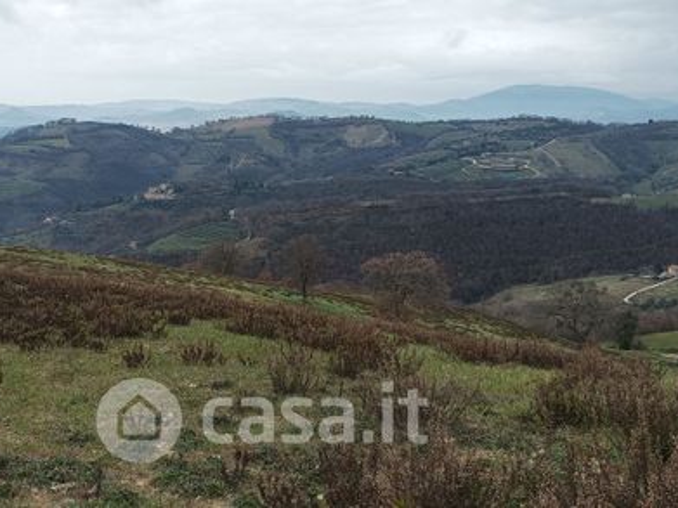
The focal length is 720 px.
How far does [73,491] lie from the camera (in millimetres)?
7171

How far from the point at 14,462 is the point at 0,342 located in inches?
276

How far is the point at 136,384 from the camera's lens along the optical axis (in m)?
11.4

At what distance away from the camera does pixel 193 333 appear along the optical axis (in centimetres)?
1662

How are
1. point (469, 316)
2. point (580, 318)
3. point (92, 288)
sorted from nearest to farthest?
1. point (92, 288)
2. point (469, 316)
3. point (580, 318)

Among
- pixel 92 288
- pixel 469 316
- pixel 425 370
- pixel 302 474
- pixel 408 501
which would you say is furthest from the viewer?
pixel 469 316

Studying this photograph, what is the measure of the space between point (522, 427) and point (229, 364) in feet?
18.4

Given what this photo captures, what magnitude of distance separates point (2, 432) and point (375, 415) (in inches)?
192

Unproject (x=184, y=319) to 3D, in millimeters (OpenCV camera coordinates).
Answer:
(-3863, 1654, 17848)

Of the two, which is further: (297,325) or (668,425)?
(297,325)

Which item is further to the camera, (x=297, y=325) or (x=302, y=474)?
(x=297, y=325)

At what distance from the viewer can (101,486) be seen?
7243mm

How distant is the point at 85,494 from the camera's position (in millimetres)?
7041

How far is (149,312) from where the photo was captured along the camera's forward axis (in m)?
17.9

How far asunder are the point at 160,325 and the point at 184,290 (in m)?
8.92

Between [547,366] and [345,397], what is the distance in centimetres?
715

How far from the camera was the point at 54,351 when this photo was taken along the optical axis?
45.0 feet

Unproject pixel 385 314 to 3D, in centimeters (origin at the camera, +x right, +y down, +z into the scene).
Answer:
(279, 371, 4473)

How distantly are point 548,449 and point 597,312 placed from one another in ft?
252

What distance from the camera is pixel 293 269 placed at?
60.7m

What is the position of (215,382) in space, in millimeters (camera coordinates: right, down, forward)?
(-2028, 2114, 11781)

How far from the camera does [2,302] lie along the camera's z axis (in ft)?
56.0

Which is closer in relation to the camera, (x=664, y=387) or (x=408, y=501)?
(x=408, y=501)
